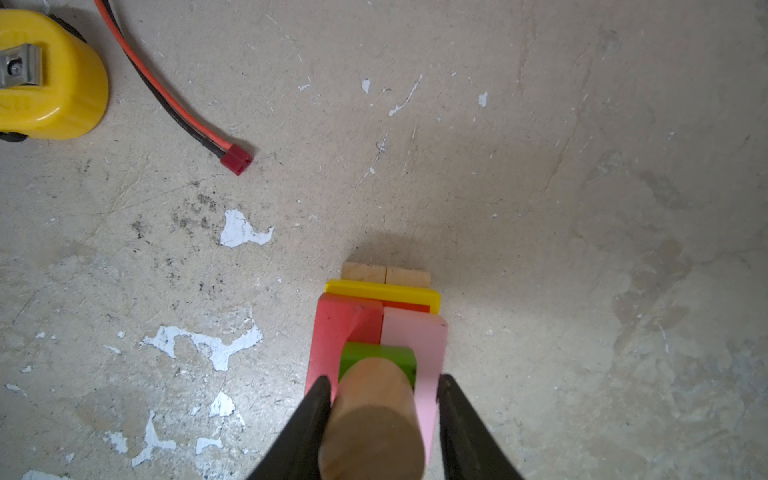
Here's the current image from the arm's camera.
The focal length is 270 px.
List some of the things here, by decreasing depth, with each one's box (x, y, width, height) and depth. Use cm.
red and black cable: [94, 0, 159, 175]; 15.2 cm
wooden block: [341, 262, 45, 22]; 14.9 cm
wooden block: [385, 266, 46, 22]; 14.8 cm
yellow block: [325, 279, 115, 35]; 13.5 cm
pink block: [380, 307, 68, 156]; 11.8 cm
red block: [305, 293, 79, 107]; 11.7 cm
green block: [339, 342, 78, 47]; 10.8 cm

